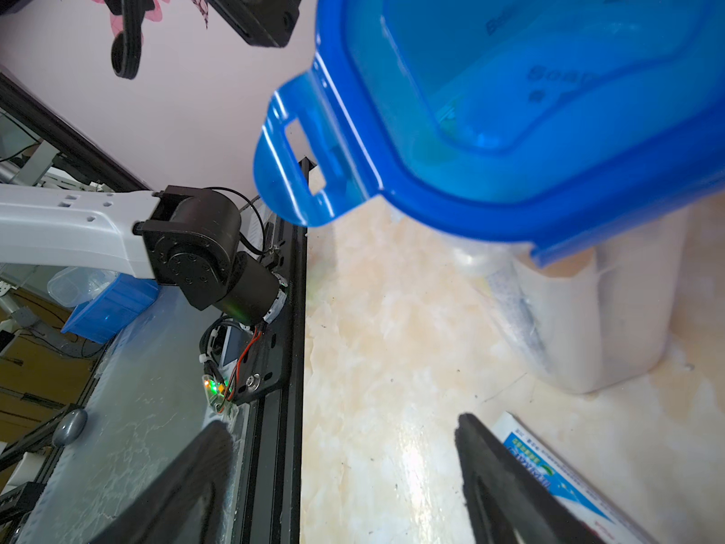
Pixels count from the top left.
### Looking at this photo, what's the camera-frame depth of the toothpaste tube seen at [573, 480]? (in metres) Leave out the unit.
0.144

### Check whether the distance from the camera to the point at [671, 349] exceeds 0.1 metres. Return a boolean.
true

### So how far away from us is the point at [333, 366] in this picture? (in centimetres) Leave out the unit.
26.5

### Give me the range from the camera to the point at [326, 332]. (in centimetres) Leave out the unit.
29.3

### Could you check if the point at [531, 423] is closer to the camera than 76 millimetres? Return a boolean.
false

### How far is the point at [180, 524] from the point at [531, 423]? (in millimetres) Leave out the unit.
168

